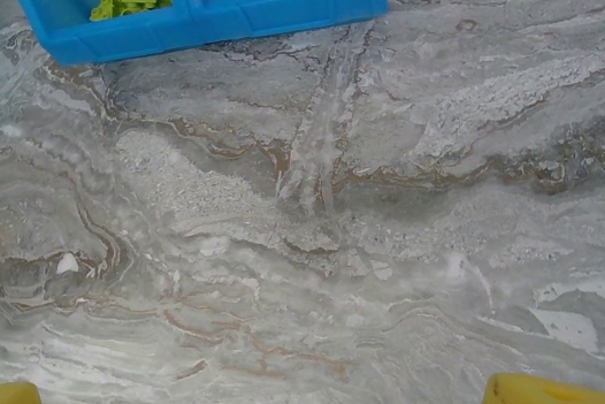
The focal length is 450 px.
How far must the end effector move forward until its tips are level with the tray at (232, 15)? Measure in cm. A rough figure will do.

About 33 cm

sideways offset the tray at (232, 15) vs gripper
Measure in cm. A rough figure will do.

Left: 2 cm

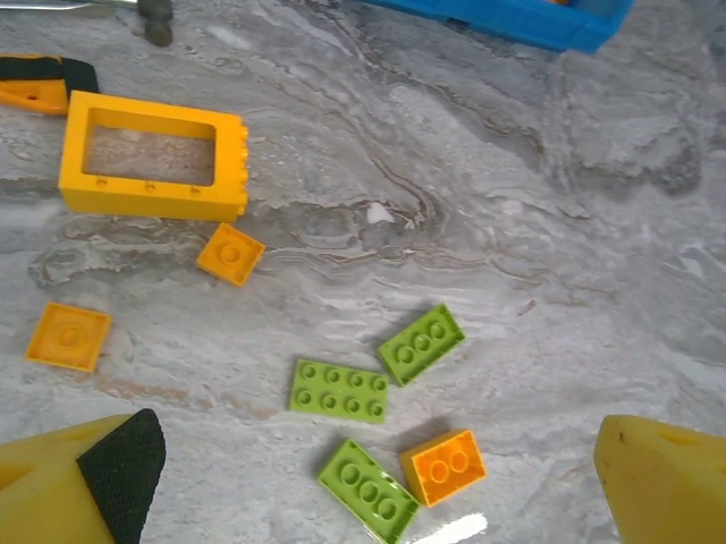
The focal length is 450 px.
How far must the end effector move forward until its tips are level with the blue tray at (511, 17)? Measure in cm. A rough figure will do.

About 41 cm

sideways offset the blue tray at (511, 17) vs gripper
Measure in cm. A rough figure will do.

Right: 13 cm

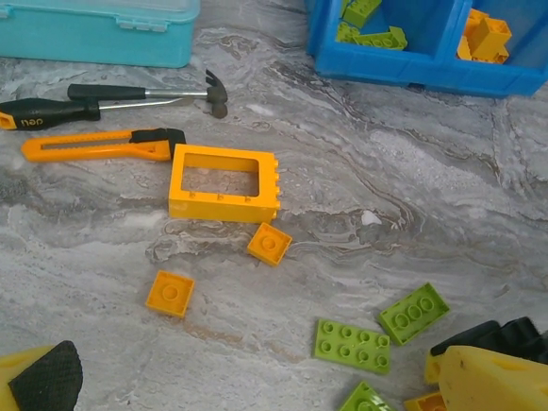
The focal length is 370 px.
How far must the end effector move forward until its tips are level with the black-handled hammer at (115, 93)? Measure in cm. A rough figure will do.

About 35 cm

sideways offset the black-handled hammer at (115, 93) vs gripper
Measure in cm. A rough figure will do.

Left: 15 cm

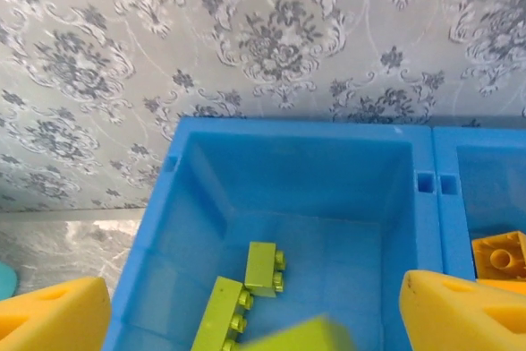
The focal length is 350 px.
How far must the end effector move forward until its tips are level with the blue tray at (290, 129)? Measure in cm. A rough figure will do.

About 13 cm

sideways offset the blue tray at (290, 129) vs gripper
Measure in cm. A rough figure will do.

Right: 2 cm

